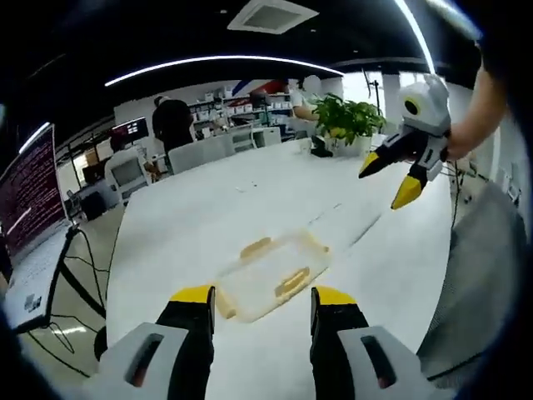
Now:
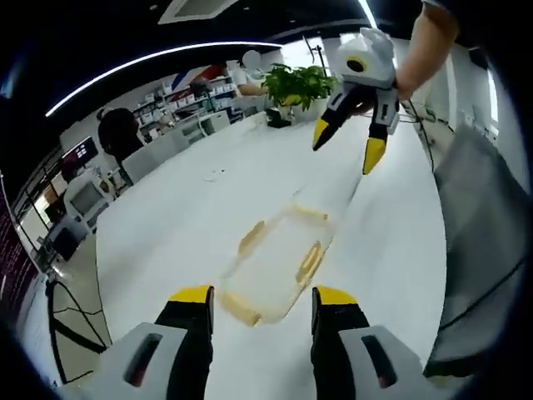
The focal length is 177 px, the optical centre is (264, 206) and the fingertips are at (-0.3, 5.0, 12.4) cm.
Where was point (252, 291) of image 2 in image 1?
[238, 293]
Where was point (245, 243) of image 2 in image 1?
[248, 251]
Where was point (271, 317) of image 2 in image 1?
[245, 318]
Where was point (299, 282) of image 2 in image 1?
[277, 297]
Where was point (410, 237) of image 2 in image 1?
[402, 286]
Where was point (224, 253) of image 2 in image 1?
[227, 255]
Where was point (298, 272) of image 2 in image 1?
[278, 287]
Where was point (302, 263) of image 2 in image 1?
[284, 282]
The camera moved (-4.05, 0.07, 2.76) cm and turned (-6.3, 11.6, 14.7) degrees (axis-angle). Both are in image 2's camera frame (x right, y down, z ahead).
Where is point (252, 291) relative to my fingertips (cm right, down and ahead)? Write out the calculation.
In image 1: (238, 293)
Lens distortion: small
Corrected for the turn = (238, 293) rotated by (6.3, -11.6, -14.7) degrees = (223, 281)
Parallax in x = 223 - 252 = -29 px
Pixels from centre = 223 - 264 = -41 px
Depth = (focal length · move right - pixels from centre · move ahead) / parallax = (177 · (-4.05) - (-41) · 2.76) / (-29) = (-716.85 - (-113.16)) / (-29) = -603.69 / (-29) = 20.8 cm
Right of the camera ≈ -1.5 cm
Down from the camera ≈ 11.0 cm
From the fingertips = (right, down, depth) - fingertips = (-1.5, 11.0, 20.8) - (-0.3, 5.0, 12.4) = (-1.2, 6.0, 8.4) cm
Between the fingers? no
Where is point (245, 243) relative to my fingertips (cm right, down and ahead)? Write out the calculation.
In image 1: (248, 251)
Lens distortion: small
Corrected for the turn = (248, 251) rotated by (6.3, -11.6, -14.7) degrees = (222, 239)
Parallax in x = 222 - 245 = -23 px
Pixels from centre = 222 - 264 = -42 px
Depth = (focal length · move right - pixels from centre · move ahead) / parallax = (177 · (-4.05) - (-42) · 2.76) / (-23) = (-716.85 - (-115.92)) / (-23) = -600.93 / (-23) = 26.1 cm
Right of the camera ≈ -2.9 cm
Down from the camera ≈ 5.6 cm
From the fingertips = (right, down, depth) - fingertips = (-2.9, 5.6, 26.1) - (-0.3, 5.0, 12.4) = (-2.6, 0.6, 13.7) cm
Between the fingers? no
